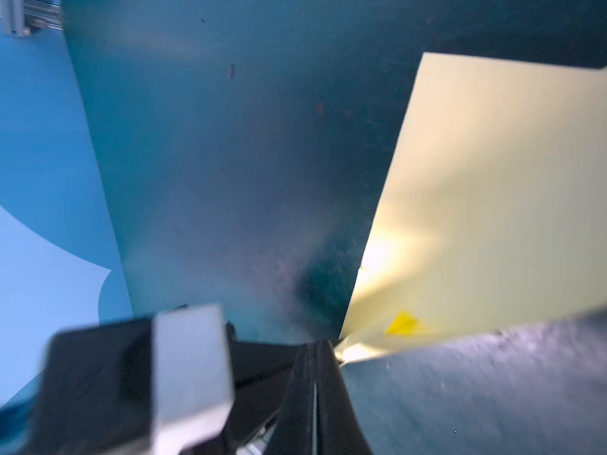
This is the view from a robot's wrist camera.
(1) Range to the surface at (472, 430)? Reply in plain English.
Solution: The depth is 13.3 cm.
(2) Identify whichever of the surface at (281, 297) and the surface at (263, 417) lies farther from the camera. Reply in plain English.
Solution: The surface at (281, 297).
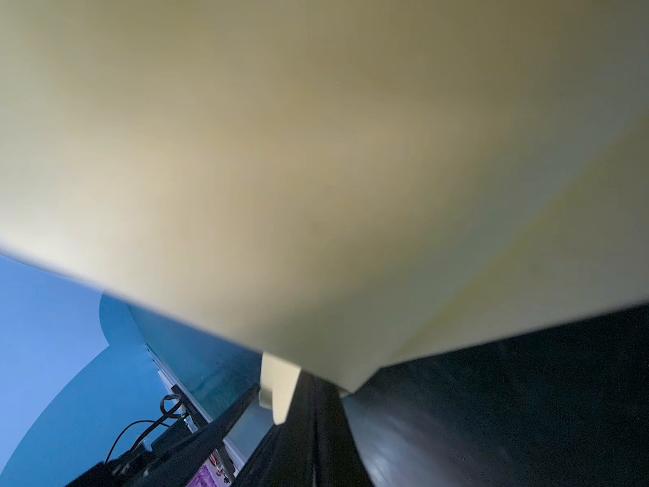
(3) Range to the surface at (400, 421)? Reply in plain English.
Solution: The depth is 8.3 cm.
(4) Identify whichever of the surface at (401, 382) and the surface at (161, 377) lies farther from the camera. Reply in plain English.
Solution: The surface at (161, 377).
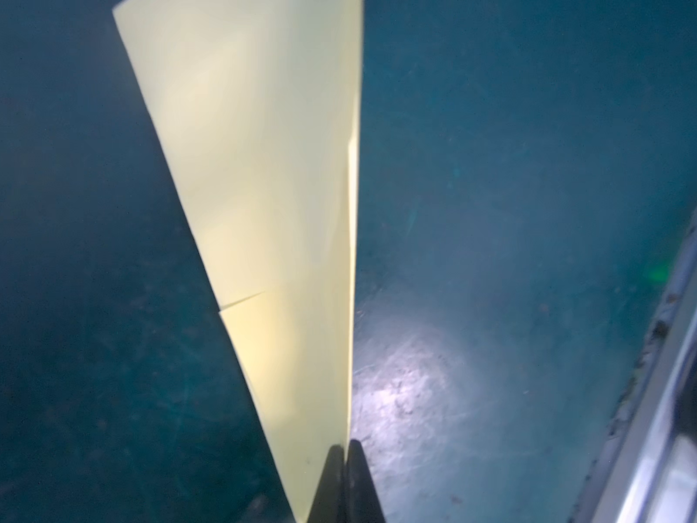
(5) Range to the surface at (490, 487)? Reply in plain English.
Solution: The depth is 12.5 cm.
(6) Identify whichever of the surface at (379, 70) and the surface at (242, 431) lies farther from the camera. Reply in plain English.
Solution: The surface at (379, 70).
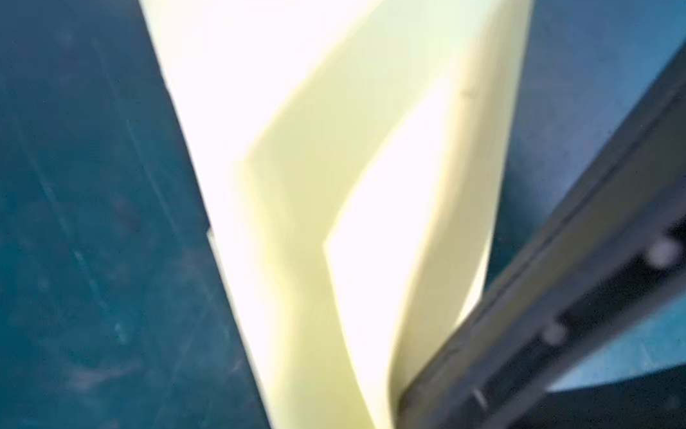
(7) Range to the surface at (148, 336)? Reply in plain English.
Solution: The depth is 9.3 cm.
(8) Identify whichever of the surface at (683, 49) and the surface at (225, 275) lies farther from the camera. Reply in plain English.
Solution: The surface at (225, 275).
